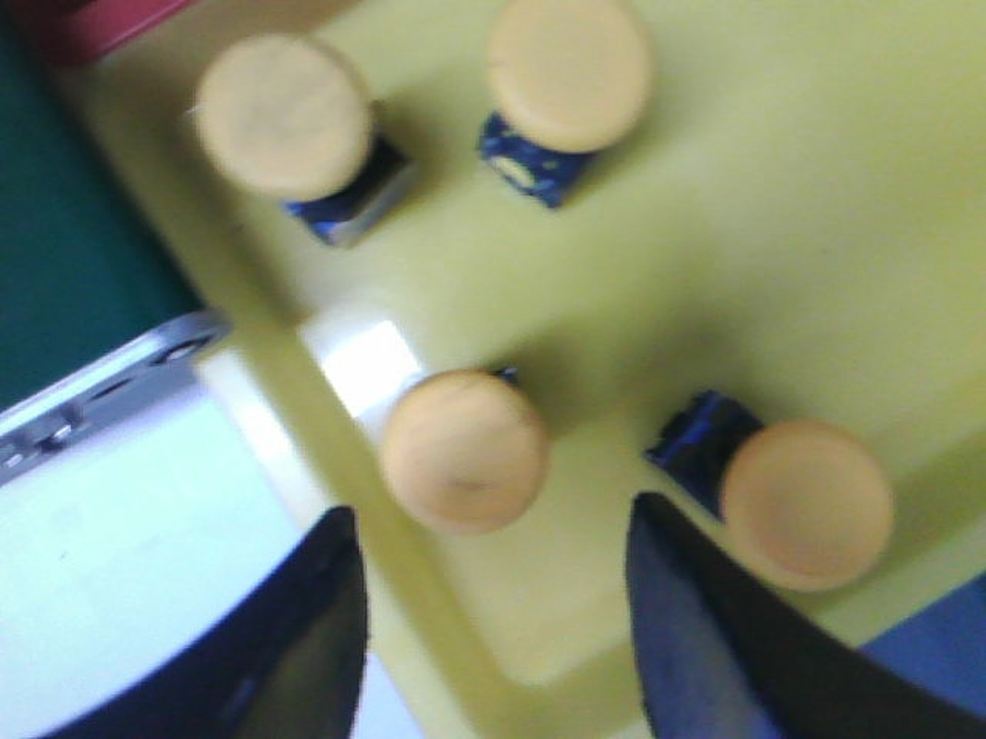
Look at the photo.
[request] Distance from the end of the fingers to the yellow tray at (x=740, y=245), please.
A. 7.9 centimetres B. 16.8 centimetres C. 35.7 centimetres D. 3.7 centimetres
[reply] B
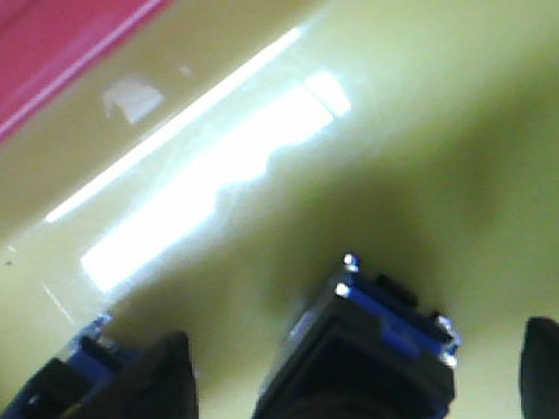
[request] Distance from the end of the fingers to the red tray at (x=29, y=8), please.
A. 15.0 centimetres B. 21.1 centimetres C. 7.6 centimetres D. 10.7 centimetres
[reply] D
